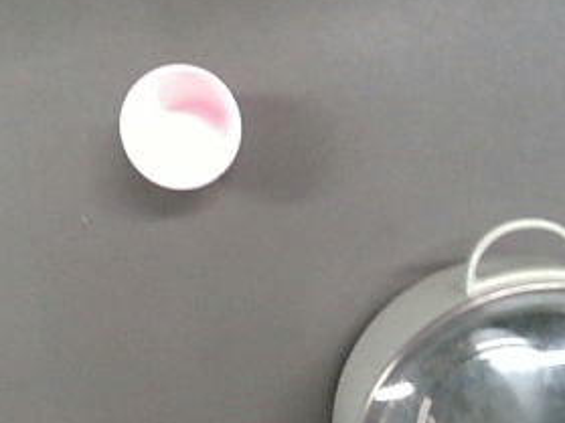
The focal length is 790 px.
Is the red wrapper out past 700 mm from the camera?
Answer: The camera can't see the red wrapper from here.
From the point at <132, 150>, how far is the point at <19, 304>? Answer in a sentence.
Answer: The real-world distance between the point at <132, 150> and the point at <19, 304> is approximately 167 mm.
